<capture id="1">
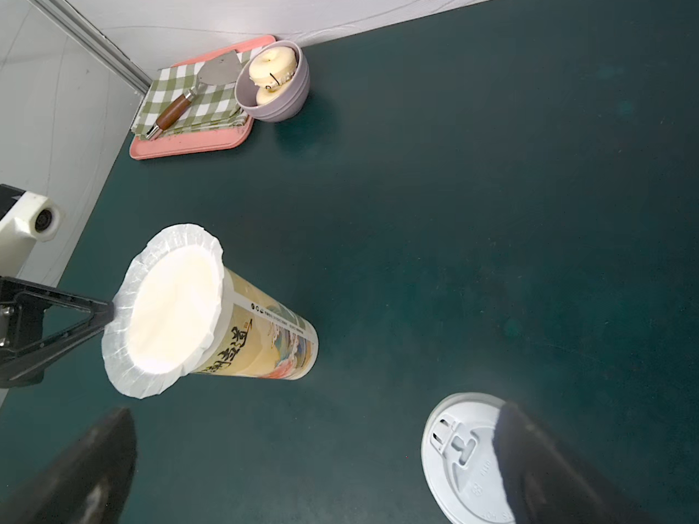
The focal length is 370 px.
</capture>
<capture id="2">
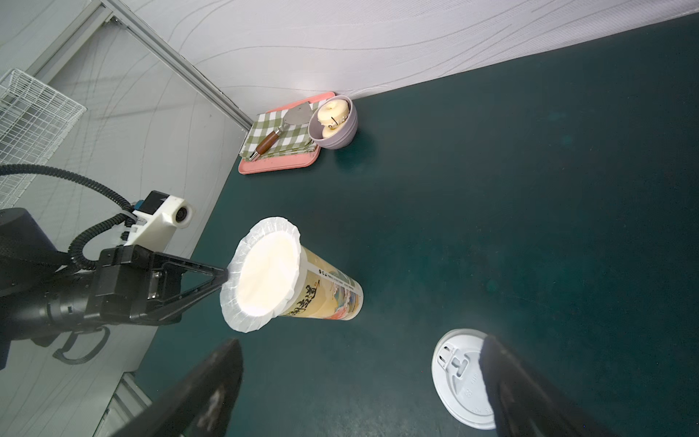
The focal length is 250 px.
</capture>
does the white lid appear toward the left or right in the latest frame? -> left
